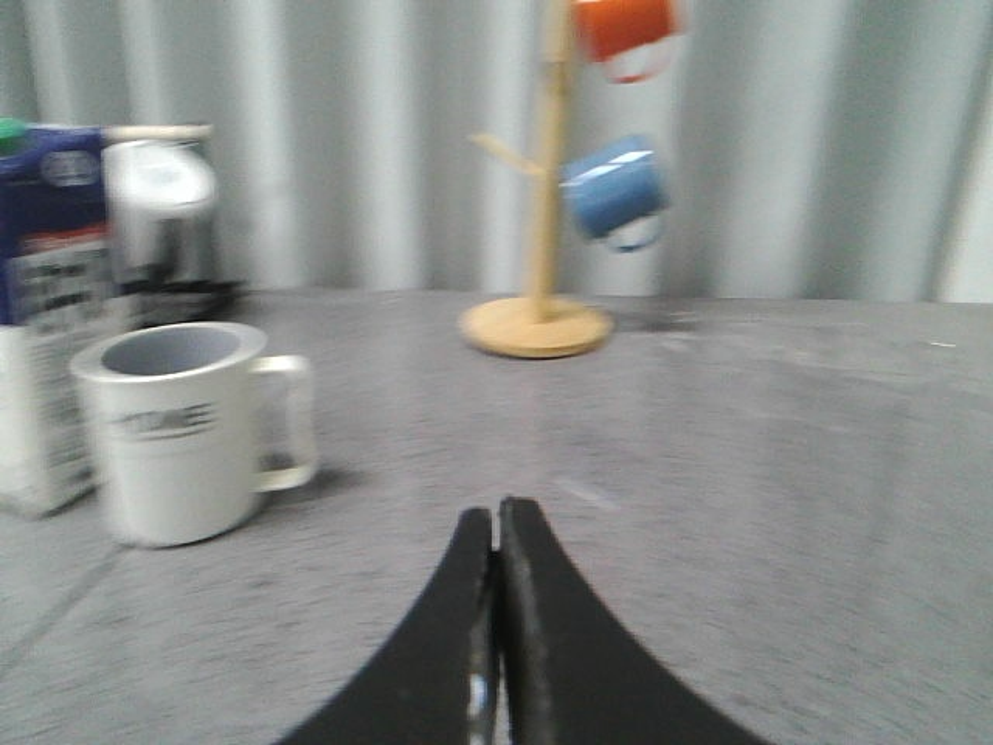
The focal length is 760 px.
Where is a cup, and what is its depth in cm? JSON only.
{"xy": [171, 395], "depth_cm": 35.6}
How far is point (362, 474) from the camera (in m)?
0.458
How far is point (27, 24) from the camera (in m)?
0.764
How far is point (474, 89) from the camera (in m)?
0.741
